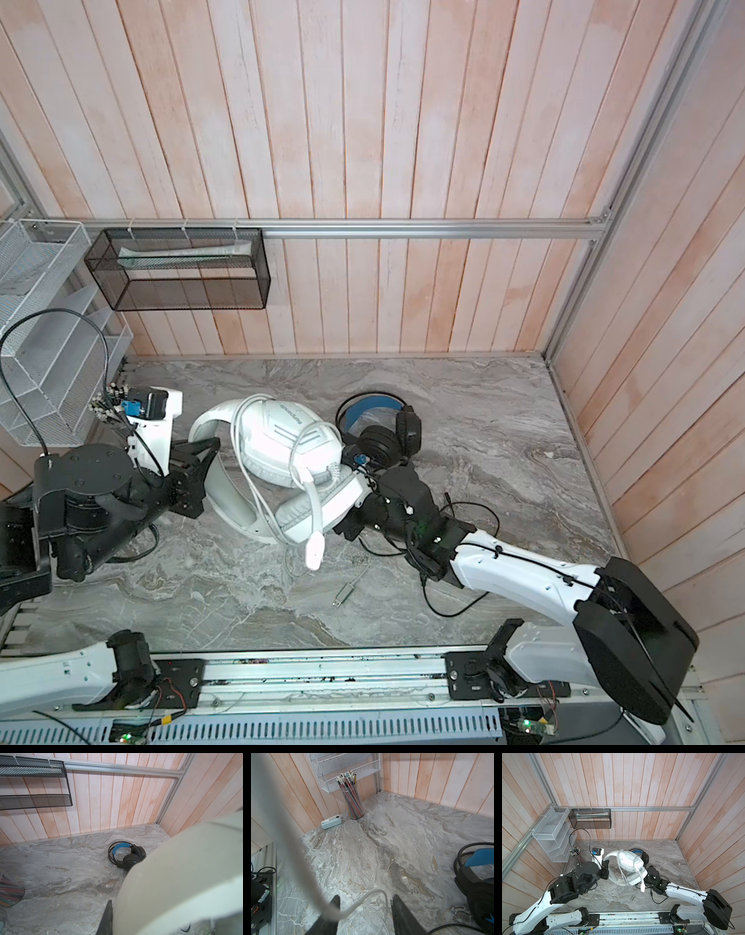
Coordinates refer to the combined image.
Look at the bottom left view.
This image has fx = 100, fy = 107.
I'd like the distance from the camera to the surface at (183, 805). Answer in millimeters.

It's about 782 millimeters away.

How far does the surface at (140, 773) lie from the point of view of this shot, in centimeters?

61.1 centimeters, roughly.

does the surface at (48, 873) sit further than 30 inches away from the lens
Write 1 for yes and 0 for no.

0

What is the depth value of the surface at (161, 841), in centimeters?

About 80.5 centimeters.

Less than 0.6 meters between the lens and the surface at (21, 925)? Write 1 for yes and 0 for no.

1

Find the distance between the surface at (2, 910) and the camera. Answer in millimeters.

Close to 363 millimeters.

